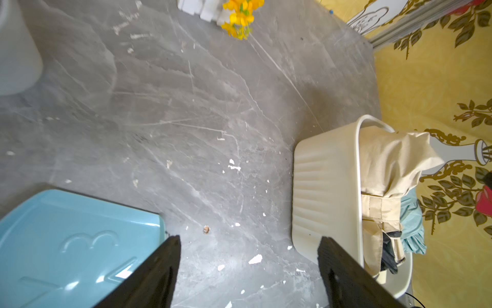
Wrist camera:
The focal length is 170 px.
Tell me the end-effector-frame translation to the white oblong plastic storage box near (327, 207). You'd move 0.120 m to the right, 0.101 m down and 0.132 m forward.
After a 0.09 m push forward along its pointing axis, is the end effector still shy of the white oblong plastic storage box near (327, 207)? yes
